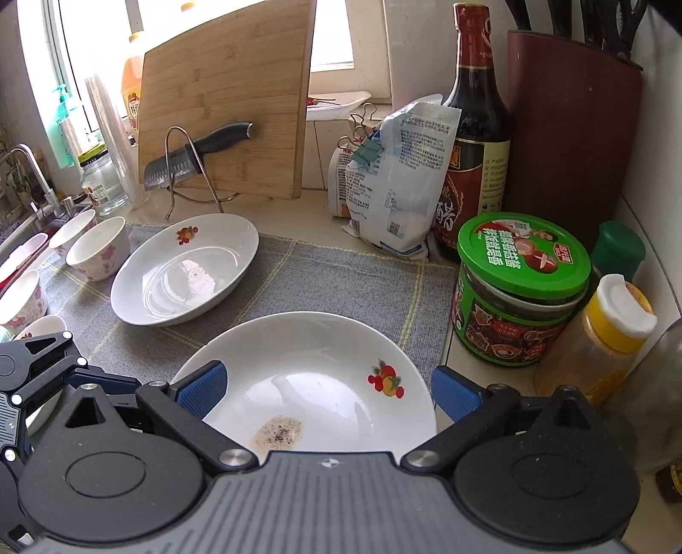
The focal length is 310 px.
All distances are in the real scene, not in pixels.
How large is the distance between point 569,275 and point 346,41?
0.44 metres

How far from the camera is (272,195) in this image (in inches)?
13.27

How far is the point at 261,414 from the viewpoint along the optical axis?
0.687 feet

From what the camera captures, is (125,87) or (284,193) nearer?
(284,193)

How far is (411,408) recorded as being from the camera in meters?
0.17

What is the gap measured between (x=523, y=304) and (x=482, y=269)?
33 mm

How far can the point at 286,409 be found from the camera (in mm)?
210

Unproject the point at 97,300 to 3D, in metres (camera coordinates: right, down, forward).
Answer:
(-0.304, 0.012, 0.332)

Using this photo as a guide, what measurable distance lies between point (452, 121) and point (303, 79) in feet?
0.53

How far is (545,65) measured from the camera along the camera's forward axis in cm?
15.0

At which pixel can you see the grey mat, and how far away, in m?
(341, 273), 0.307 m

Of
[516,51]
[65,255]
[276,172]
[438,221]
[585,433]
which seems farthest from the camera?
[65,255]

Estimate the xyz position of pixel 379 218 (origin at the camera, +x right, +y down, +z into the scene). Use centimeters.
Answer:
(4.6, -6.9, 29.6)

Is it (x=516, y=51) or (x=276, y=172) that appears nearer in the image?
(x=516, y=51)

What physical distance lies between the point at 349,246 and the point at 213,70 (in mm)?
289

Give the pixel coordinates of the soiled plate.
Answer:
(324, 375)

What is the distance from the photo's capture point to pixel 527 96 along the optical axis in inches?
6.99

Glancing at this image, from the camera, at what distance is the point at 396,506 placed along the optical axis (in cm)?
4.1

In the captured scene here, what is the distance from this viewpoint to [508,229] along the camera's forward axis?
207 mm
